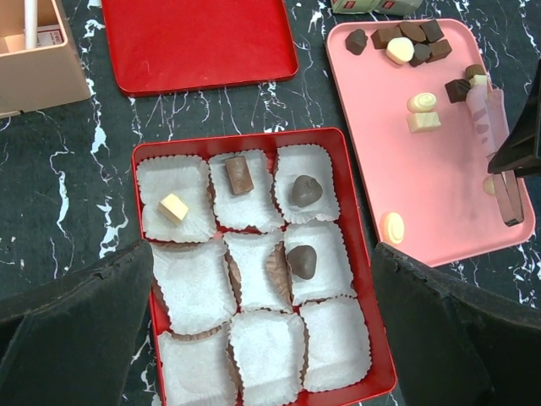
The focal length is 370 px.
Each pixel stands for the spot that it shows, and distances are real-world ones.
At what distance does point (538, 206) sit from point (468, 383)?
505mm

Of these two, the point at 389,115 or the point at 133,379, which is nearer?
the point at 133,379

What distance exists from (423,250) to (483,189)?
123 millimetres

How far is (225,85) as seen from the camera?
1.310 feet

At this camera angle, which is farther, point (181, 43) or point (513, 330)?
point (181, 43)

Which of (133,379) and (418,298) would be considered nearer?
(418,298)

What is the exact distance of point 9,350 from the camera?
6.5 cm

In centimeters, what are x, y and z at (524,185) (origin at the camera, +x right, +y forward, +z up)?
(32.4, 46.5, 2.2)

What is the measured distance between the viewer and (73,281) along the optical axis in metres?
0.10

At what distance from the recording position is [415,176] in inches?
17.23

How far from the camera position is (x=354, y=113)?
435 millimetres

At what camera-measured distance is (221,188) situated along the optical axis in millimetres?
370

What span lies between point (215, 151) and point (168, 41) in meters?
0.14

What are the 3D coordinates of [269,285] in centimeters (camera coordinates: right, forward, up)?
(-0.1, 36.1, -8.2)

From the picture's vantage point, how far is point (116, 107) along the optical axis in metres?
0.37

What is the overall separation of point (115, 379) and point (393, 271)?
0.10 metres

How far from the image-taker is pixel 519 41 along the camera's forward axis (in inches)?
21.01

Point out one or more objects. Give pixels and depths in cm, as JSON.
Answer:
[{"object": "pink tray", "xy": [439, 187], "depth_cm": 44.3}, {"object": "box", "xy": [236, 140], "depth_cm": 34.1}]
